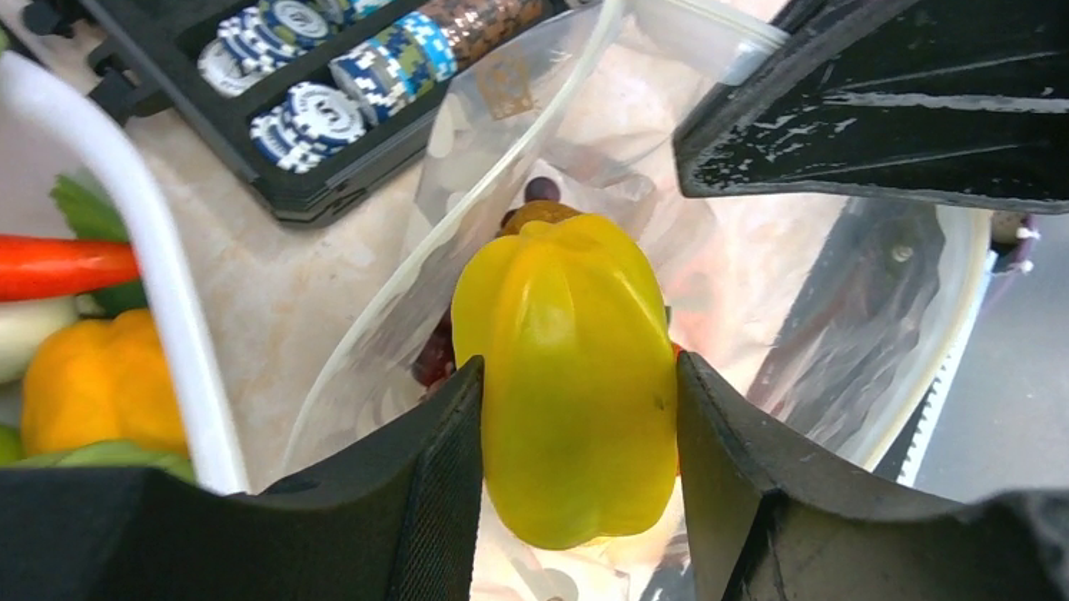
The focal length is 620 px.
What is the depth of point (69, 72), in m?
0.317
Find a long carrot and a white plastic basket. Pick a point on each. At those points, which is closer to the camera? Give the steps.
Long carrot: pixel (22, 266), depth ≈ 23.5 cm
White plastic basket: pixel (43, 136), depth ≈ 20.2 cm
Compare the depths: 20.2 < 23.5
Closer to the camera: white plastic basket
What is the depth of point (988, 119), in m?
0.118
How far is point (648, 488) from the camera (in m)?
0.144
